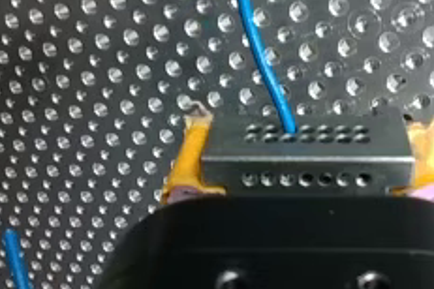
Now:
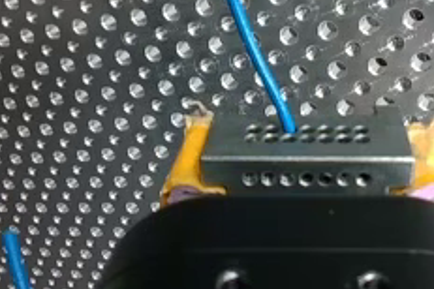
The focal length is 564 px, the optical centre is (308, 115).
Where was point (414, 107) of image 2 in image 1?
out of view
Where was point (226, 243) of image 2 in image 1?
on the gripper
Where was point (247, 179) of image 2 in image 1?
on the gripper
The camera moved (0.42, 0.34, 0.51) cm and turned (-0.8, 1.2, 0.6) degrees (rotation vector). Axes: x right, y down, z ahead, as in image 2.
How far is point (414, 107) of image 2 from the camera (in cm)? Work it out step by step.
Match in image 1: out of view, so can't triangulate
Estimated depth ≈ 29.5 cm
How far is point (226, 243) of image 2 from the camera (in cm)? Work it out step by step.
Match in image 1: it moves with the camera, so can't triangulate
Estimated depth ≈ 8.1 cm
